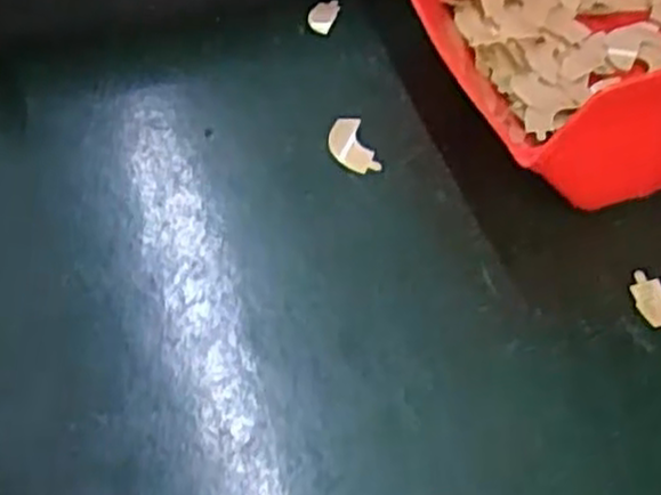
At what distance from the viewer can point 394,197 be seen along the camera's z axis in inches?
11.41

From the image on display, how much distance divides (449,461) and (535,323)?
0.051 m

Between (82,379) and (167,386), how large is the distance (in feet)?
0.079

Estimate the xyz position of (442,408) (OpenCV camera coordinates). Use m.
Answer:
(0.032, 0.046, 0.249)

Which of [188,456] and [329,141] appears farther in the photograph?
[329,141]

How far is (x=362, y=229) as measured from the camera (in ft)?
0.924

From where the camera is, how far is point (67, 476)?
0.232 meters

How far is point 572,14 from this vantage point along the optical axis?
0.326 m

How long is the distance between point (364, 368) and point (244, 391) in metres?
0.036

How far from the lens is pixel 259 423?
24.3 centimetres

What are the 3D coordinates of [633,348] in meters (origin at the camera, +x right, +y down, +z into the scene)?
(0.088, 0.030, 0.259)

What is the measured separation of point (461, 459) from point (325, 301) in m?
0.062

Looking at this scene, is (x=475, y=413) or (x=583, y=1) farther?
(x=583, y=1)

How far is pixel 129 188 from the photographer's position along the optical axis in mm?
286

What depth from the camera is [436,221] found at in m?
0.282

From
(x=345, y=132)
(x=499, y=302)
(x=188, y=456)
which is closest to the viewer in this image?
(x=188, y=456)

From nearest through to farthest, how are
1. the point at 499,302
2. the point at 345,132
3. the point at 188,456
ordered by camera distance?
the point at 188,456 → the point at 499,302 → the point at 345,132

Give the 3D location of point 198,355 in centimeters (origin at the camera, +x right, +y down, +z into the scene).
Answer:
(-3.8, 3.1, 25.2)

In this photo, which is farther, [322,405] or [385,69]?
[385,69]

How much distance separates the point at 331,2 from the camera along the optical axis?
333mm

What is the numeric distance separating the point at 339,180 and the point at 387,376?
2.85 inches

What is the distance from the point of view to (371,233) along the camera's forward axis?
0.922ft

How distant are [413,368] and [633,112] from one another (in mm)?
94
